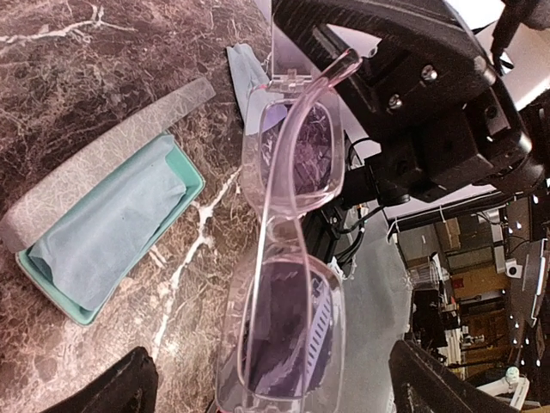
Input: Say whether the arm needs to shift left or right to align with the grey lid at (56, 194).
Output: Left
Input: Say whether the arm needs to shift left or right to align with the cloth at (87, 253).
Output: Left
Input: Based on the wrist camera image, which vertical direction must the end effector shift to point directly at the grey lid at (56, 194)?
Output: Up
Input: Distance the end effector must still advance to draw even with the grey lid at (56, 194)? (Unit: centimetres)
Output: About 2.8 cm
Input: Moving forward 3.5 cm along where it's aimed, does the hand stay short of the cloth at (87, 253)?
Output: Yep
